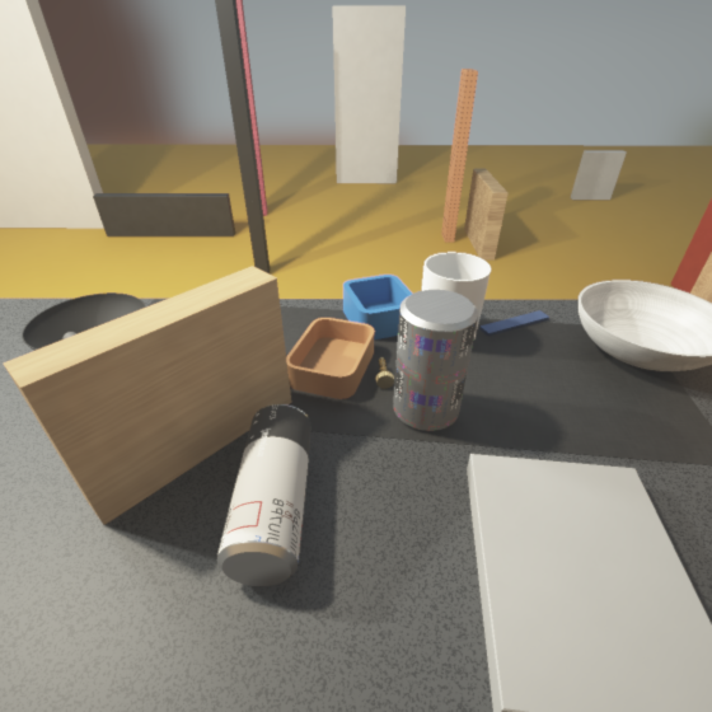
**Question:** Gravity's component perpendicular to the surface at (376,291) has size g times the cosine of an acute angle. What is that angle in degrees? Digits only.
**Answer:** 90

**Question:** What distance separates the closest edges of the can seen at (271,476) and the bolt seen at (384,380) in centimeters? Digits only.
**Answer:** 10.1

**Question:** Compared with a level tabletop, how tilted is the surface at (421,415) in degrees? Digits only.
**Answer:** 90

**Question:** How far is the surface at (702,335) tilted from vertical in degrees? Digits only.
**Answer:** 40

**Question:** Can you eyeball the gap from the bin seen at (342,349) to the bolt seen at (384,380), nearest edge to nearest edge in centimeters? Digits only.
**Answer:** 1.2

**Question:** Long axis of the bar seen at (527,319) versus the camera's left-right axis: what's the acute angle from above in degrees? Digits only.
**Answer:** 24

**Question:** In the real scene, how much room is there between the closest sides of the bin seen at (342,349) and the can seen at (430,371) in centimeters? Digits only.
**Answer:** 4.3

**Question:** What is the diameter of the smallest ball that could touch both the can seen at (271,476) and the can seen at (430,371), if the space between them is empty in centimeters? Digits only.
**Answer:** 8.7

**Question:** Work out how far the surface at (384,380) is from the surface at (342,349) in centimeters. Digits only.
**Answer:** 8.3

